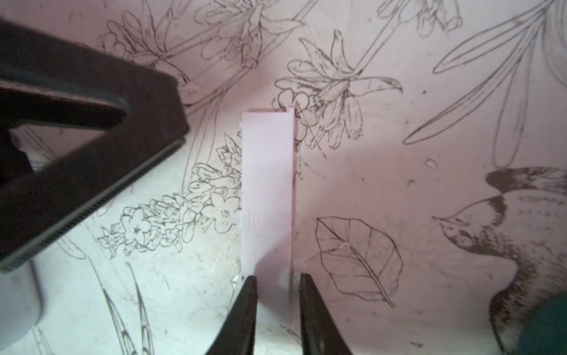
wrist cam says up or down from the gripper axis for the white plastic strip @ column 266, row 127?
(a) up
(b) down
a
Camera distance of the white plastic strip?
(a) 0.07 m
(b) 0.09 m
b
